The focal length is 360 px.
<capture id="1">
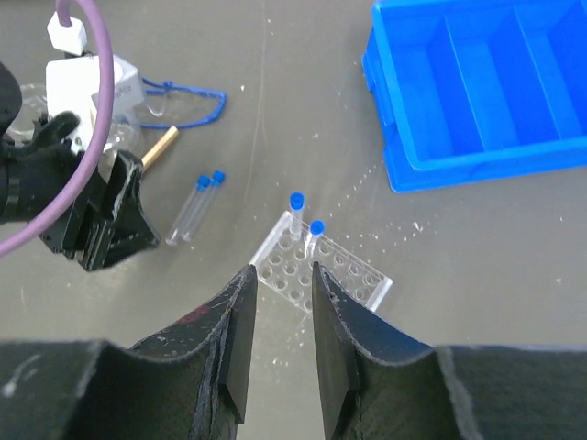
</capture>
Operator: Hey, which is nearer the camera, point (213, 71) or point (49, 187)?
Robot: Between point (213, 71) and point (49, 187), the one that comes first in depth is point (49, 187).
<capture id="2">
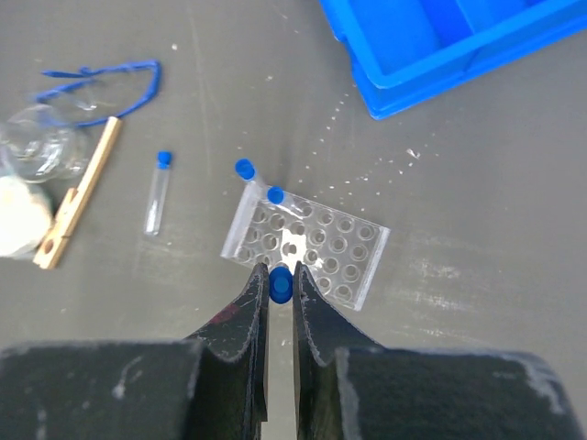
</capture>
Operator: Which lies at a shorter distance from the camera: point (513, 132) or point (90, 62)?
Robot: Out of point (513, 132) and point (90, 62), closest to the camera is point (513, 132).
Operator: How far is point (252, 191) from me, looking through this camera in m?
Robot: The z-distance from the camera to point (252, 191) is 0.333 metres.
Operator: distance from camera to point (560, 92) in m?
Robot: The range from the camera to point (560, 92) is 0.321 metres.
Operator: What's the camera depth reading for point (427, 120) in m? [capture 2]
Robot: Seen from the camera, point (427, 120) lies at a depth of 0.338 metres.
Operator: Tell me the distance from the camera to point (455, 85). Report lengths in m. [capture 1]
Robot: Along the camera's viewing axis, point (455, 85) is 0.403 metres out.
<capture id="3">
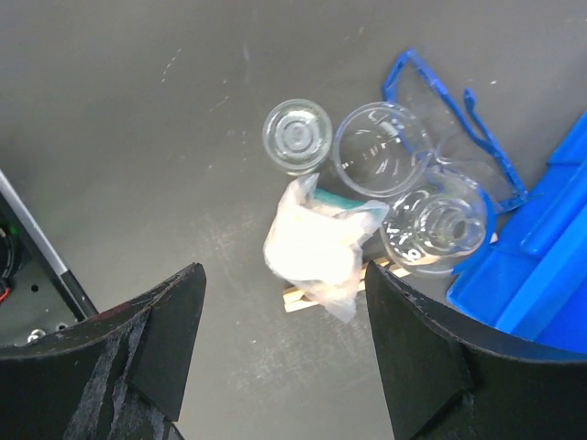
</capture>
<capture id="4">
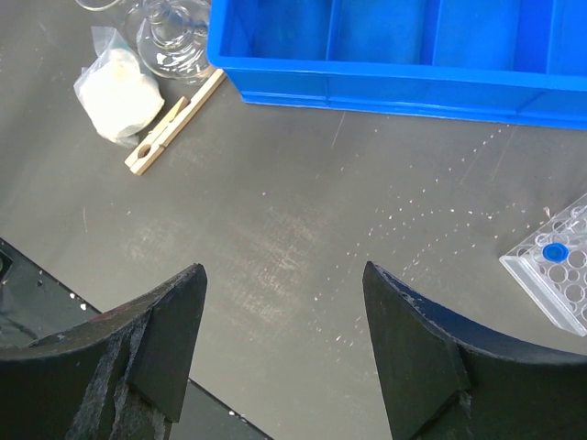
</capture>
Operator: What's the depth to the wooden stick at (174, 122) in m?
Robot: The wooden stick at (174, 122) has a depth from the camera of 0.354 metres.
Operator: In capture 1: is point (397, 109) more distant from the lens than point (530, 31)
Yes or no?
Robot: No
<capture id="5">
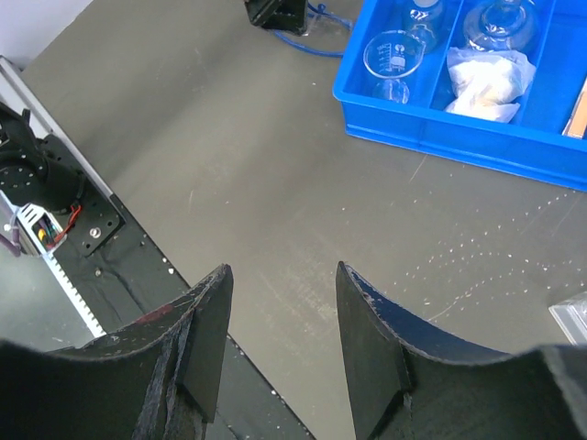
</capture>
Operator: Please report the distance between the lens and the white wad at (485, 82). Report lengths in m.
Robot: Measured from the camera, the white wad at (485, 82) is 0.352 metres away.
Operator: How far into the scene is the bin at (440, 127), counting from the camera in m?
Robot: The bin at (440, 127) is at a depth of 0.343 metres.
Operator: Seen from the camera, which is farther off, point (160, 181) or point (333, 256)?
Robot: Between point (333, 256) and point (160, 181), the one that lies farther from the camera is point (160, 181).
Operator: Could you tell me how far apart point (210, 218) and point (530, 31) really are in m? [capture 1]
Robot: From point (210, 218) to point (530, 31) it is 0.467 metres.
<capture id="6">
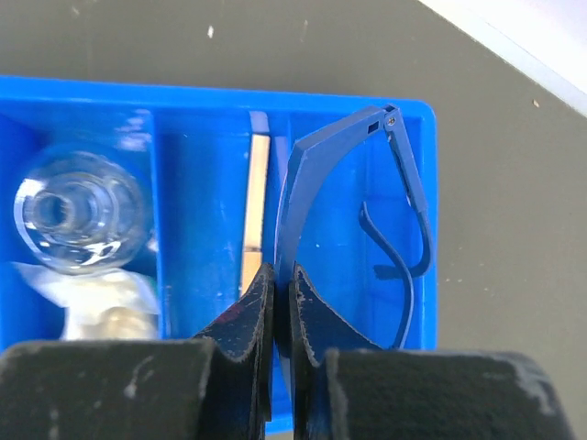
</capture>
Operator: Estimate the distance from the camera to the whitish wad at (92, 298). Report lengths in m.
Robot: The whitish wad at (92, 298) has a depth from the camera of 0.210 metres.
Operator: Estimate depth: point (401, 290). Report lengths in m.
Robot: The distance from the camera to point (401, 290) comes out to 0.265 metres.
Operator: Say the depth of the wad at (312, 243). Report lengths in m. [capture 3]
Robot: The distance between the lens and the wad at (312, 243) is 0.254 metres.
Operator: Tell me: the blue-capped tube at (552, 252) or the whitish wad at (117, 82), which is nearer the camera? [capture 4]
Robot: In the depth comparison of the blue-capped tube at (552, 252) and the whitish wad at (117, 82), the closer one is the blue-capped tube.
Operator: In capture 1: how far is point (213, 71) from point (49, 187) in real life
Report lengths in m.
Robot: In the real scene, point (49, 187) and point (213, 71) are separated by 0.279 metres, point to point.
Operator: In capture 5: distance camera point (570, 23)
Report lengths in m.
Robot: The distance between the lens and point (570, 23) is 0.391 metres.
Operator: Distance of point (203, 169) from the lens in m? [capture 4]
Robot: In camera coordinates, point (203, 169) has a depth of 0.361 metres.
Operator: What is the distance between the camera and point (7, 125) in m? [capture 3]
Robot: Seen from the camera, point (7, 125) lies at a depth of 0.286 metres.
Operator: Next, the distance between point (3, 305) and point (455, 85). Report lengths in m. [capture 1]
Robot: The distance from point (3, 305) to point (455, 85) is 0.560 metres.
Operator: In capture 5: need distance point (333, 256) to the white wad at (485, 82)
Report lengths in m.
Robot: The estimated distance from the white wad at (485, 82) to point (333, 256) is 0.233 metres.
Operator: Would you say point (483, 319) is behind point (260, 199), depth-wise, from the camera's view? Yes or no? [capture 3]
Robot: No
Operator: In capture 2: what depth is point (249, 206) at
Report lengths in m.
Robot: The scene depth at point (249, 206) is 0.348 metres.
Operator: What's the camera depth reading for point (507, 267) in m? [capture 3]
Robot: The scene depth at point (507, 267) is 0.251 metres.
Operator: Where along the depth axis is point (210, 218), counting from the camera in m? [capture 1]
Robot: Along the camera's viewing axis, point (210, 218) is 0.415 metres out.
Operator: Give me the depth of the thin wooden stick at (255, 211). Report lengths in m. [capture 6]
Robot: The thin wooden stick at (255, 211) has a depth from the camera of 0.273 metres.
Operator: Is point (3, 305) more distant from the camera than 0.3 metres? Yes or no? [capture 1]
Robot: Yes
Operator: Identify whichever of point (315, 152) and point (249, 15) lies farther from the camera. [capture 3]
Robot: In terms of distance to the camera, between point (315, 152) and point (249, 15) the larger belongs to point (249, 15).
